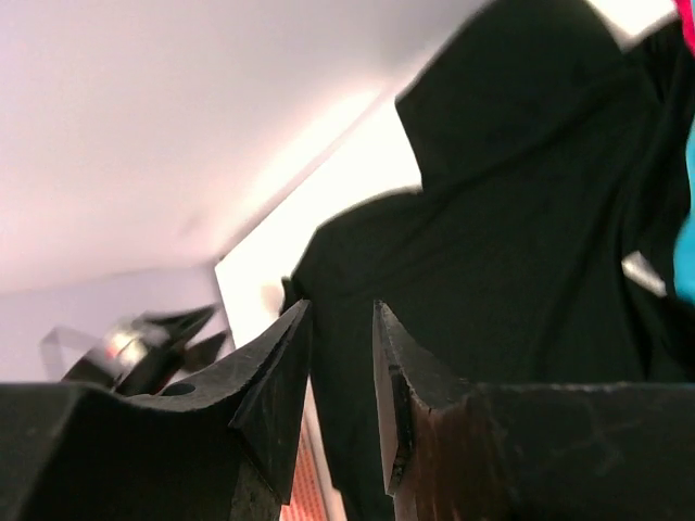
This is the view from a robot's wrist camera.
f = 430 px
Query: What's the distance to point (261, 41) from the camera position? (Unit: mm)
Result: 344 millimetres.
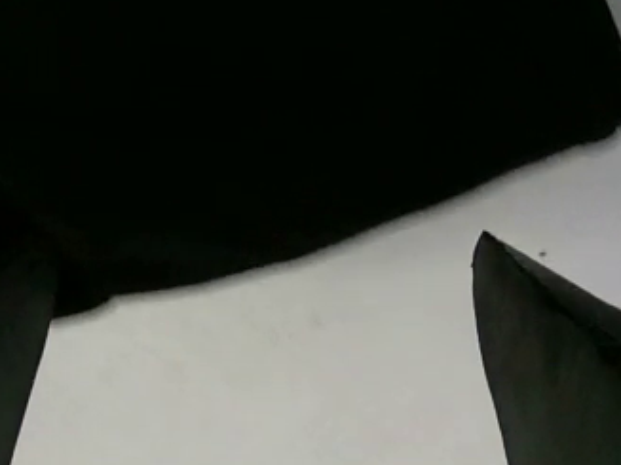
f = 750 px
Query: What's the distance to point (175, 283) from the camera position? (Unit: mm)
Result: 189 millimetres.
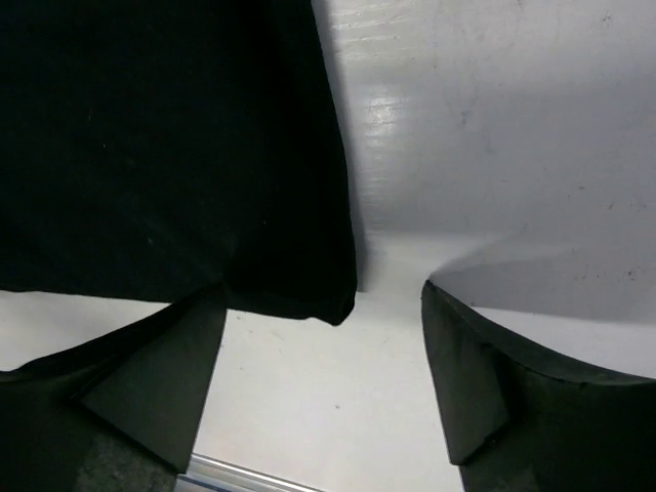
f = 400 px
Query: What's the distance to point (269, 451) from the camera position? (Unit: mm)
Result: 305 millimetres.
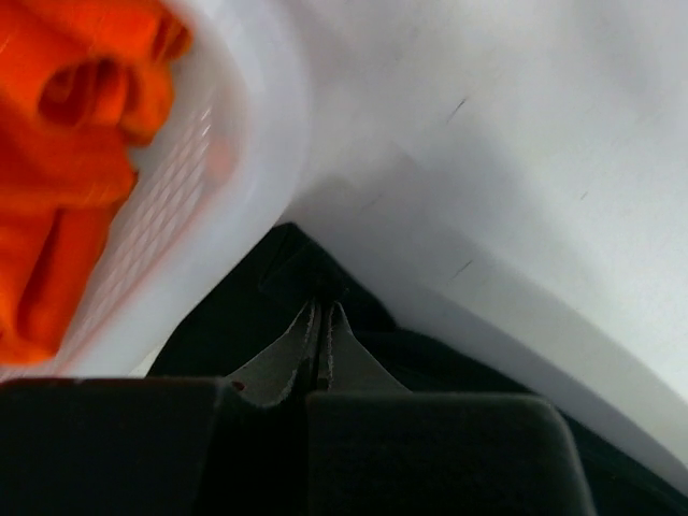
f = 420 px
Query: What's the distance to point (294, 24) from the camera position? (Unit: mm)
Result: 166 millimetres.
